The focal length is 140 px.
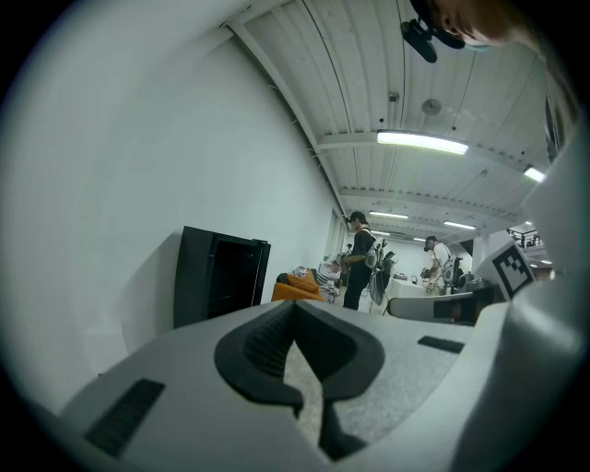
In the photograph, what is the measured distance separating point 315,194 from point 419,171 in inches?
82.31

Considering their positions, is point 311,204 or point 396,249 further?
point 396,249

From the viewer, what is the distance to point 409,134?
3.481ft

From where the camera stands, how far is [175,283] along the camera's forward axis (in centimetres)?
68.8

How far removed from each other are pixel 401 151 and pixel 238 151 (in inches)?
93.78

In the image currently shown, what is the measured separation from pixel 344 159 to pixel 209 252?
2.688 meters

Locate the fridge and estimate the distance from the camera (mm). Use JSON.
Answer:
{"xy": [216, 286], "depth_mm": 908}

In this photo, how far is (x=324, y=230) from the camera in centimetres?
342.3

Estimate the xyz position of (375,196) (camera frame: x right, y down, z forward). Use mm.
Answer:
(1974, -943, 3125)

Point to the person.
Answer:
[358, 259]

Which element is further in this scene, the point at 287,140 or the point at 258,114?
the point at 287,140

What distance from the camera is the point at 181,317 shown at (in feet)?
2.053

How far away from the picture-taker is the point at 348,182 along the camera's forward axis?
10.493 feet

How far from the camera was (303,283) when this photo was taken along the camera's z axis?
170.6cm

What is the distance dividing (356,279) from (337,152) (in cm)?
212.4

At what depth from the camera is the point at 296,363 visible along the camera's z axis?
1.035 m

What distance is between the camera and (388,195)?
2.995 metres

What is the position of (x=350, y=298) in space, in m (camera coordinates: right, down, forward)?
(0.752, 0.876, 1.749)

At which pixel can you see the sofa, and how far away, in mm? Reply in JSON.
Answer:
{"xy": [300, 289], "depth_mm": 1679}
